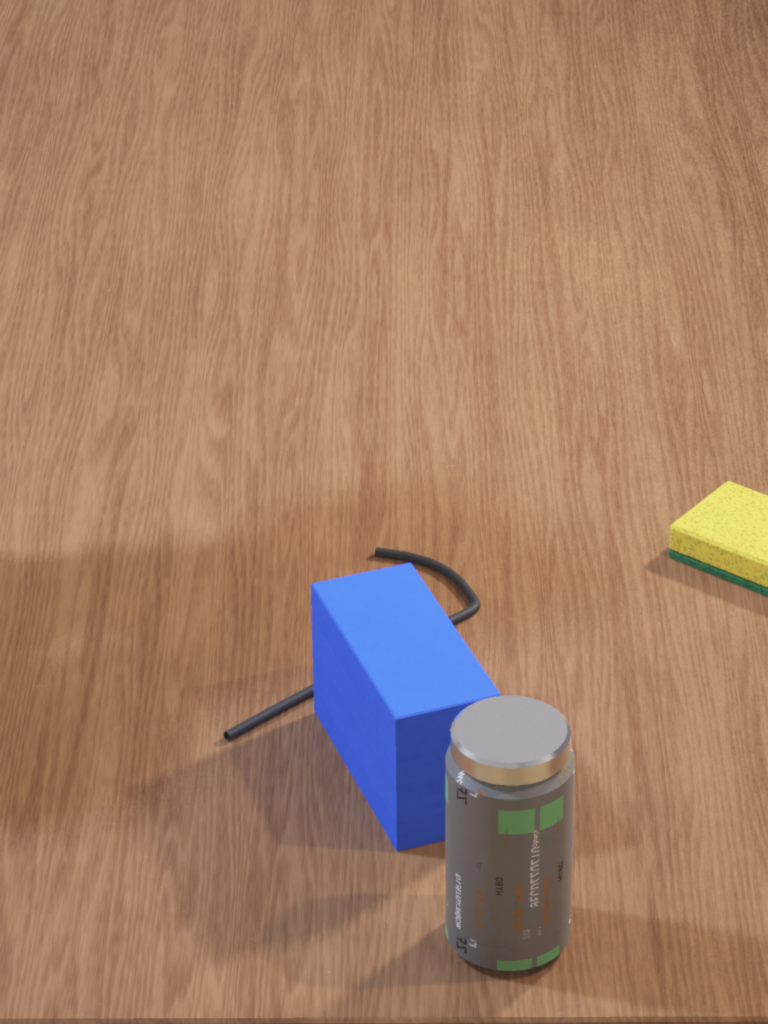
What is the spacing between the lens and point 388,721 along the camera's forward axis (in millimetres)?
1677

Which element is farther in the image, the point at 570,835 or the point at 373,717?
the point at 373,717

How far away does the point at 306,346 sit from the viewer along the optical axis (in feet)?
7.225

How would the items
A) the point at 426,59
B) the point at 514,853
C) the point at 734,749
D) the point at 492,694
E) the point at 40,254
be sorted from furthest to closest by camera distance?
the point at 426,59
the point at 40,254
the point at 734,749
the point at 492,694
the point at 514,853

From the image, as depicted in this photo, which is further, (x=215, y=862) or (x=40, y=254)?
(x=40, y=254)

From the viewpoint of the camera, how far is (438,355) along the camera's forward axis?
2189 mm

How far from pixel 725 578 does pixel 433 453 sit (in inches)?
9.57

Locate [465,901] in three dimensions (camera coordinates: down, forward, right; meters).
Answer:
(0.205, 1.606, 0.043)

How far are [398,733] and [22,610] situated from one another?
0.350m

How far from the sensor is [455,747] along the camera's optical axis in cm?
156.7

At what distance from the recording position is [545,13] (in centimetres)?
270.4

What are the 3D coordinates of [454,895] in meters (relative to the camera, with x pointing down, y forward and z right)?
(0.203, 1.613, 0.037)

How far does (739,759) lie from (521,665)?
157 millimetres

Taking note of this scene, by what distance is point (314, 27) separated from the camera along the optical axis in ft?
8.803

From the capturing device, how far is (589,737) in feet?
5.913

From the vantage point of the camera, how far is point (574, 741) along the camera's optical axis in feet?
5.902

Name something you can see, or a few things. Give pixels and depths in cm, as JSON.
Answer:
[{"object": "block", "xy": [392, 693], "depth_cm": 168.2}]

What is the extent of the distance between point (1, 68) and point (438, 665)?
1.086 m
